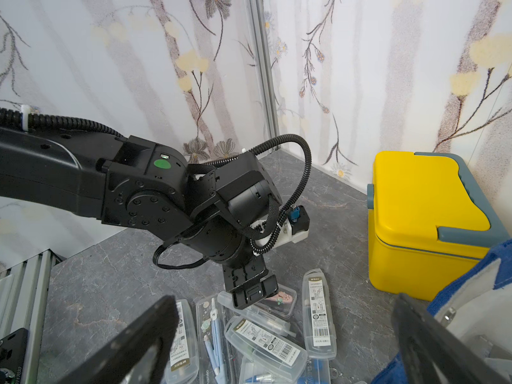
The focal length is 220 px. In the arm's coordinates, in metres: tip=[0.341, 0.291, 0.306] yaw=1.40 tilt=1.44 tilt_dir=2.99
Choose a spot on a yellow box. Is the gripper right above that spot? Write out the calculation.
Yellow box: pixel (434, 224)
Where the gripper would land: below the image
Offset right in the image ≈ 0.198 m
Offset up in the image ≈ 0.175 m
Image right, in the arm's axes = (cos(yaw), sin(yaw)) = (cos(1.40), sin(1.40)) = (0.170, 0.985)
Image up, in the arm's axes = (-sin(yaw), cos(yaw)) = (-0.985, 0.170)
Move = offset right × image right + offset up × image up = 0.198 × (0.170, 0.985) + 0.175 × (-0.985, 0.170) = (-0.139, 0.225) m
Goal = tip + move = (0.341, 0.291) + (-0.139, 0.225) = (0.202, 0.516) m
Length of the move = √((-0.139)² + 0.225²) = 0.264 m
Lined up (within 0.02 m)? 0.264 ≥ 0.02, so no
